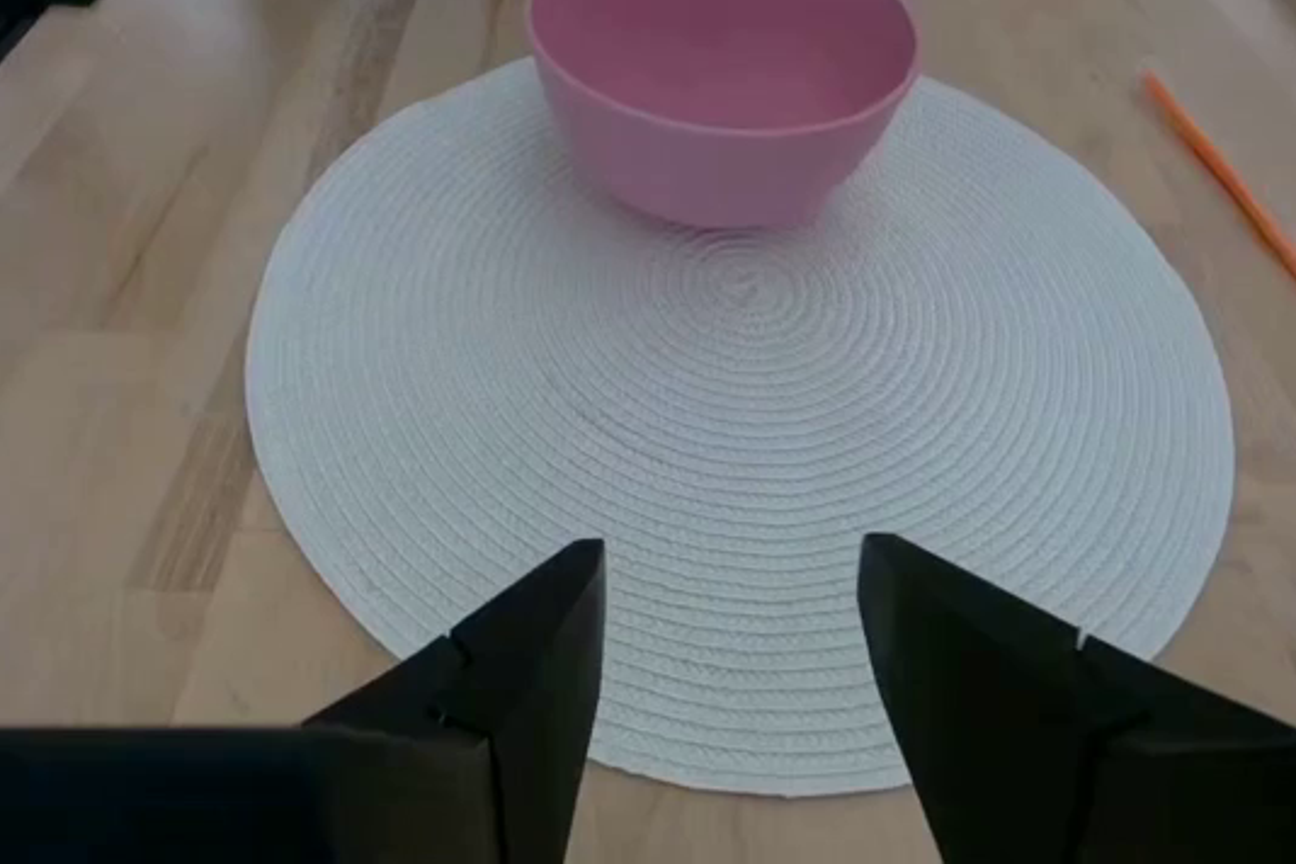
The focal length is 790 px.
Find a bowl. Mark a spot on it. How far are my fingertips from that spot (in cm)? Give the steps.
Where the fingertips would meet: pixel (731, 565), depth ≈ 10.9 cm
Bowl: pixel (724, 88), depth ≈ 36.2 cm
Forward = object depth - fingertip depth = 36.2 - 10.9 = 25.3 cm
Right of the fingertips ≈ 2.2 cm
Down from the fingertips ≈ -17.7 cm
Straight-line distance = sqrt(forward^2 + right^2 + down^2) = sqrt(25.3^2 + 2.2^2 + (-17.7)^2) = 31.0 cm
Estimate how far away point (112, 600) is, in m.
0.23
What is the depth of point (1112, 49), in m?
0.43
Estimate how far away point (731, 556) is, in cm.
24.7
